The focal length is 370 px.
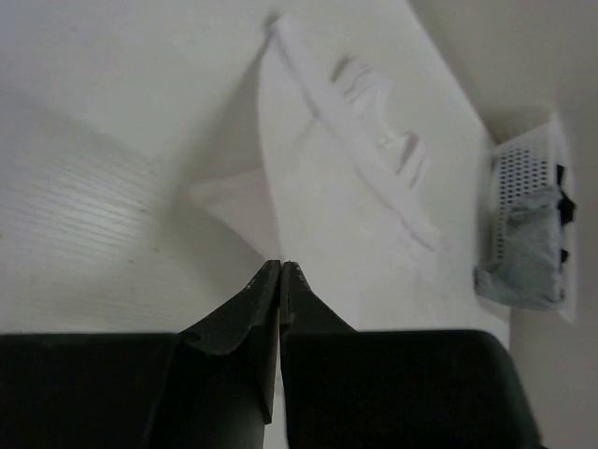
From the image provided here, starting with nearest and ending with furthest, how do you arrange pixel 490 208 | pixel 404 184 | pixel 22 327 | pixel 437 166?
pixel 22 327 → pixel 404 184 → pixel 437 166 → pixel 490 208

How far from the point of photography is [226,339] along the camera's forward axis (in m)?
0.073

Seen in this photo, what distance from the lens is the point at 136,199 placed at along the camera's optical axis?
0.690ft

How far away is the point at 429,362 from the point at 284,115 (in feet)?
0.953

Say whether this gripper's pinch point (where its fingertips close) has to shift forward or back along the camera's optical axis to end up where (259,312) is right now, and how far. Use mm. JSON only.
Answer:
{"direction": "back", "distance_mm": 59}

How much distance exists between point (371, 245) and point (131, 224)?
249mm

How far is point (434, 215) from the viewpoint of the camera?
0.503 meters

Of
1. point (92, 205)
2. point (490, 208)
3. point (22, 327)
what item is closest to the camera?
point (22, 327)

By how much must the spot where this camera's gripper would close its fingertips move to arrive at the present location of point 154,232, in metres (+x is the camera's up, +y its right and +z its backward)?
(0.015, -0.077, -0.068)

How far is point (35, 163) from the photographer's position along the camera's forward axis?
17.6 centimetres

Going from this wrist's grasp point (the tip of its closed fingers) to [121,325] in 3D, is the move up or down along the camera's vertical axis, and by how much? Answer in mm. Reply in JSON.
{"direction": "down", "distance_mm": 36}

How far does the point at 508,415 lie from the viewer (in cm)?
3.0

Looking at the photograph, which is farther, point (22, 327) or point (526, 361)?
point (526, 361)

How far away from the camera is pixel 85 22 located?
0.196 m

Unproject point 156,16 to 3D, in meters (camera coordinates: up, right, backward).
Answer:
(0.133, -0.085, -0.225)

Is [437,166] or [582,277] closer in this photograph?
[437,166]

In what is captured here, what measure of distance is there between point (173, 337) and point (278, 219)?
0.842 feet

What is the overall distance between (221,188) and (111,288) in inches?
3.78

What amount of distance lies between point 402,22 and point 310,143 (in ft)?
0.886

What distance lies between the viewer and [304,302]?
9.7 centimetres

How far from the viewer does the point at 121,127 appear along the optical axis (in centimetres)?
20.6

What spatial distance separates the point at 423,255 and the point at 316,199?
21.9 centimetres

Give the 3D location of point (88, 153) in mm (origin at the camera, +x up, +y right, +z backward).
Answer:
(40, -109, -193)

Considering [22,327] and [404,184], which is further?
[404,184]

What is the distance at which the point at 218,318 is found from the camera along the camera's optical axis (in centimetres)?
8.7

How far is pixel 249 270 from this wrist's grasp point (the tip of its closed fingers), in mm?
121

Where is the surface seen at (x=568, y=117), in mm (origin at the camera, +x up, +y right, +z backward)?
(207, 511, -665)
